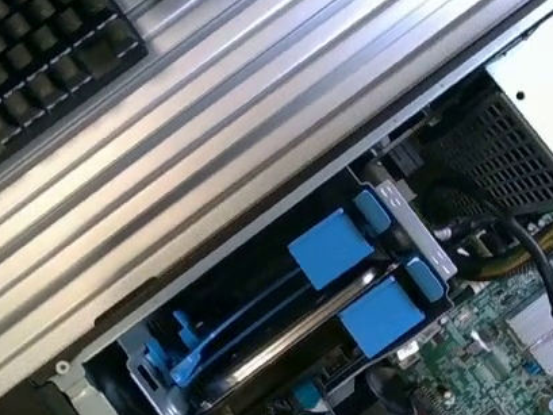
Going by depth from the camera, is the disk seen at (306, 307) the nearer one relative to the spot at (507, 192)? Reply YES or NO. YES.
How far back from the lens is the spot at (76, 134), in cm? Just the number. 36.9
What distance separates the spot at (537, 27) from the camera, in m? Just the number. 0.203
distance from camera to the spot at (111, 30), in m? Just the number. 0.344
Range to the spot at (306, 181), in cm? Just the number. 19.2
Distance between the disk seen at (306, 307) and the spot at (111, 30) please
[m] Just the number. 0.235
